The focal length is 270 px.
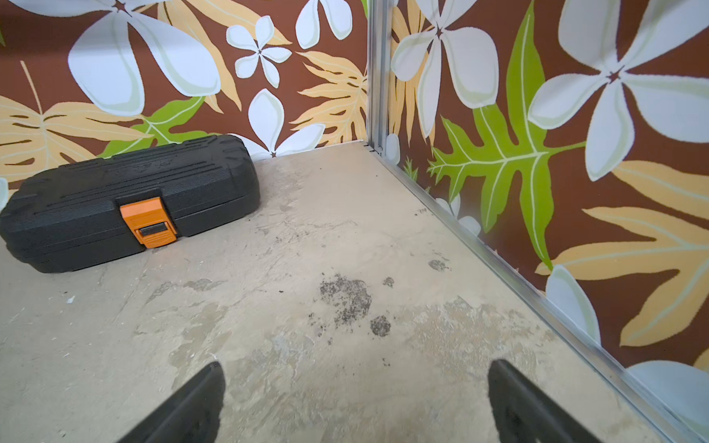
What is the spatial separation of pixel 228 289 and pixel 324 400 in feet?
0.475

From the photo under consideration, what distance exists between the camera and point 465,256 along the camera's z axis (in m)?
0.303

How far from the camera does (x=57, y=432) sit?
0.605 feet

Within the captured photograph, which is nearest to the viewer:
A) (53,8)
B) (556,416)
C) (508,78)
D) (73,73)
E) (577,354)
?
(556,416)

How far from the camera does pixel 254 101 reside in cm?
46.3

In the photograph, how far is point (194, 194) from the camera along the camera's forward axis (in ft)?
0.993

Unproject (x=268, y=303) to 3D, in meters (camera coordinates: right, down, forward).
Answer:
(-0.085, 0.075, 0.262)

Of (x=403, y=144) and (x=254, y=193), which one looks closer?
(x=254, y=193)

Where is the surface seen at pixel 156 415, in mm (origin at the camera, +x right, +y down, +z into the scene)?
(-51, 47, 68)

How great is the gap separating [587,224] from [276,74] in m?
0.466

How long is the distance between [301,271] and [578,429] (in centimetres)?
25.5

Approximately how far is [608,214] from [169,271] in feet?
1.402

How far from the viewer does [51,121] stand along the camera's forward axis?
39.5cm

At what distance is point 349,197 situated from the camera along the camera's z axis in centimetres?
40.3

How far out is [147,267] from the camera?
0.300 meters

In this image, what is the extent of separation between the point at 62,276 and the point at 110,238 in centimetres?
7.1

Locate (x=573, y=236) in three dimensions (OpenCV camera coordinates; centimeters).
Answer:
(21.3, 1.3, 25.9)

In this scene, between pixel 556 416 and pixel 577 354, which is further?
pixel 577 354

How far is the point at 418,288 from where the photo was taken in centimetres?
27.3

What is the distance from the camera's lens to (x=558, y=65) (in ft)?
0.776

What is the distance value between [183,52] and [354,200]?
0.328 metres

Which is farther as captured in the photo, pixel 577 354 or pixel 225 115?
pixel 225 115

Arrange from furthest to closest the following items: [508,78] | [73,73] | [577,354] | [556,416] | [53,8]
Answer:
[73,73] → [53,8] → [508,78] → [577,354] → [556,416]
